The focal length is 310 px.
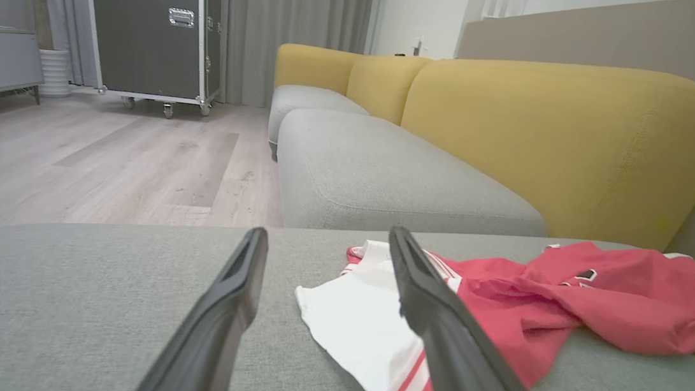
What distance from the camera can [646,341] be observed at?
25.9 cm

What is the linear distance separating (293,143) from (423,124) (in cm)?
67.5

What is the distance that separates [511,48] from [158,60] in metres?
2.14

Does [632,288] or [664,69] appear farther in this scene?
[664,69]

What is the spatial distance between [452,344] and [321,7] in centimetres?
367.2

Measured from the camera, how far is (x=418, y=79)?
153.8 centimetres

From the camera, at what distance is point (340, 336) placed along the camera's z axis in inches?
8.66

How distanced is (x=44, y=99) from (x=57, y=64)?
288 millimetres

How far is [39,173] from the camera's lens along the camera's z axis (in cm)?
113.2

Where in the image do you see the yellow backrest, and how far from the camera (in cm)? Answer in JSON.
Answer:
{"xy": [556, 148], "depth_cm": 78.0}

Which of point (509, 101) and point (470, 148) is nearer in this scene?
point (509, 101)

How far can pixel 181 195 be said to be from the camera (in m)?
1.18

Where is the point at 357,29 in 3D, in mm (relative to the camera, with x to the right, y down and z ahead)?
(101, -1748, 3355)

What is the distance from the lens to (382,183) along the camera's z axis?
657mm

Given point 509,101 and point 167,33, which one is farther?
point 167,33

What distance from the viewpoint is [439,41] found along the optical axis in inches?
76.75

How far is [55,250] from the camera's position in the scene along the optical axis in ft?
0.90

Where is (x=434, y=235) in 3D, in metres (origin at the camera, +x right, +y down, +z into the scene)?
(0.123, 0.057, 0.450)

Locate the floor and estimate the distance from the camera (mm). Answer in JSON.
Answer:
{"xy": [78, 161], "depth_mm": 1300}
